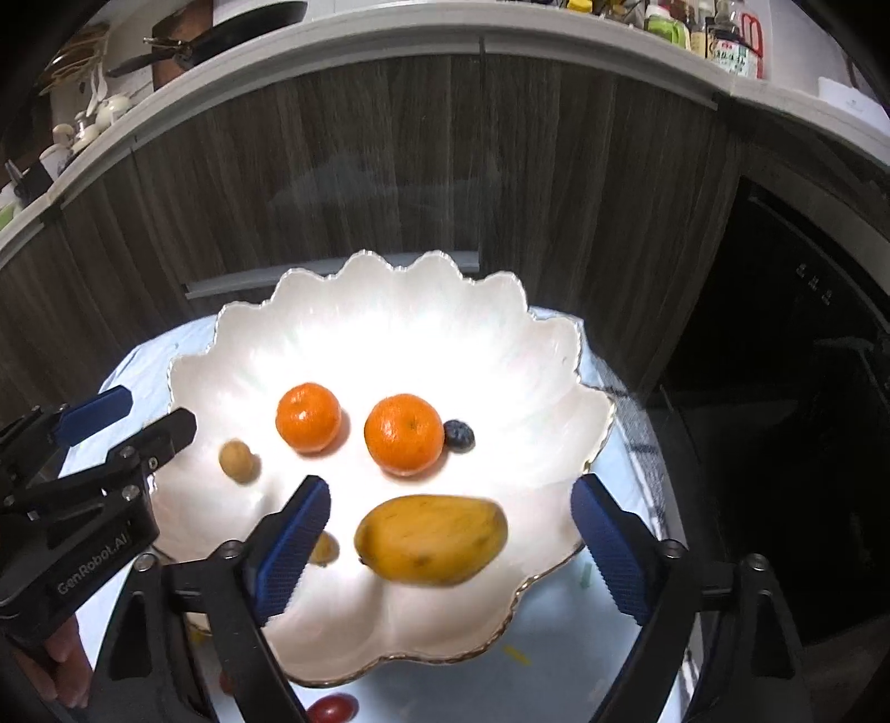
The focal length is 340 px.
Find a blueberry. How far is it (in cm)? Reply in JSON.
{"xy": [459, 434], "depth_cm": 21.2}
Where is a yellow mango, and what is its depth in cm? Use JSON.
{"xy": [431, 538], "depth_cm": 14.3}
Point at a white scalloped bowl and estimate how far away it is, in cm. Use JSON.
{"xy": [401, 312], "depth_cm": 27.1}
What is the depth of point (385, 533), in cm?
14.8
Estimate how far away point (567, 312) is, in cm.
58.8
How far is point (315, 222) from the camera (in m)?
0.46
